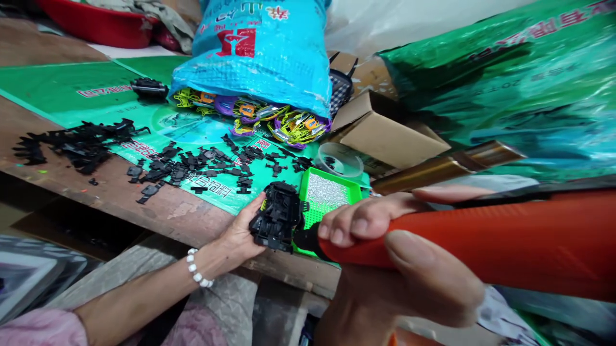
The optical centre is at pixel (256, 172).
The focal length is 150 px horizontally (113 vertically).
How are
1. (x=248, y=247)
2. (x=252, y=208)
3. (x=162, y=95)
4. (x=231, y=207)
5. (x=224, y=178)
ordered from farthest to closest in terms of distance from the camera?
(x=162, y=95) > (x=224, y=178) > (x=231, y=207) > (x=252, y=208) > (x=248, y=247)

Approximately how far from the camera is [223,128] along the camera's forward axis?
0.430 meters

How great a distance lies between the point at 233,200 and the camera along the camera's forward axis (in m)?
0.298

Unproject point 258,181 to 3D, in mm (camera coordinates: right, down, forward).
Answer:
(4, 26, 343)

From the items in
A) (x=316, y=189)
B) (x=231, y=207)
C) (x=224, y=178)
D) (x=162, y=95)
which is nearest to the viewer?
(x=231, y=207)

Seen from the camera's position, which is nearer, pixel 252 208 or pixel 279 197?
pixel 252 208

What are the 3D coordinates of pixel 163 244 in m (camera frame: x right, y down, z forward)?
(-0.236, 0.241, 0.381)

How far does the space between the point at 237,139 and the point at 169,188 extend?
23.9cm

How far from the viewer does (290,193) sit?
0.296m

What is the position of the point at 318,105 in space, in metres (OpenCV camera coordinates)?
(0.171, -0.249, 0.418)

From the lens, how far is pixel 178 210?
0.262m

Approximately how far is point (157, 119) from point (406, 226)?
0.496 metres

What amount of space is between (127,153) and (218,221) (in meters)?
0.244

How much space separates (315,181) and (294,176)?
52 mm

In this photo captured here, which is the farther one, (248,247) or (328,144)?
(328,144)

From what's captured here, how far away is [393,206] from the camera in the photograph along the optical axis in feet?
0.306

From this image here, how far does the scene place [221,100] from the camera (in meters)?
0.383

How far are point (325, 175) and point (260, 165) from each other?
174 mm

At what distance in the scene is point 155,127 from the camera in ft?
1.181

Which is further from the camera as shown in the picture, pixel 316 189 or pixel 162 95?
pixel 162 95

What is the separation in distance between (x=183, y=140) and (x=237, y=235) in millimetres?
304

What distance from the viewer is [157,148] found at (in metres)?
0.323

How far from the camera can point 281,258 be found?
0.260 m
